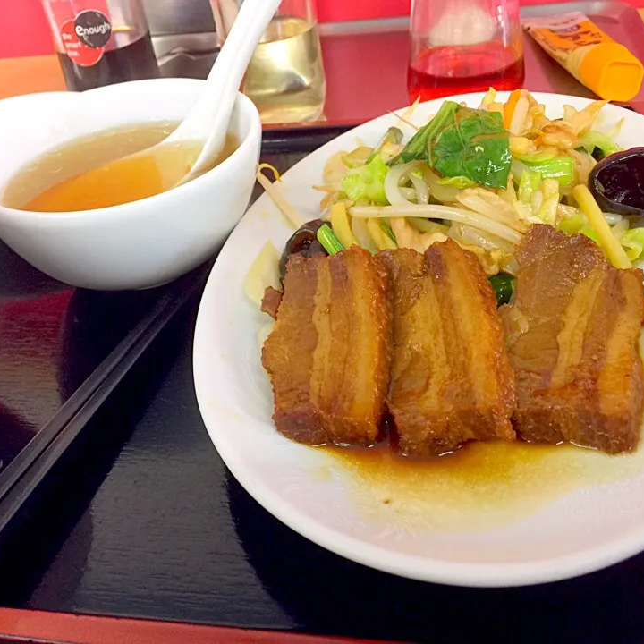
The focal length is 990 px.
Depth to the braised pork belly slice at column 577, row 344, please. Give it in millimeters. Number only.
346
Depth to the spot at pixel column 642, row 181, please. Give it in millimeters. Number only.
402
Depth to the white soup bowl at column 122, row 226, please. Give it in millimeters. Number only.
382
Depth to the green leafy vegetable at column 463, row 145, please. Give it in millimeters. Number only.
413
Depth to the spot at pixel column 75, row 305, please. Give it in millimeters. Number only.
434
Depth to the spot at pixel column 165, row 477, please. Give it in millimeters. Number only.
356
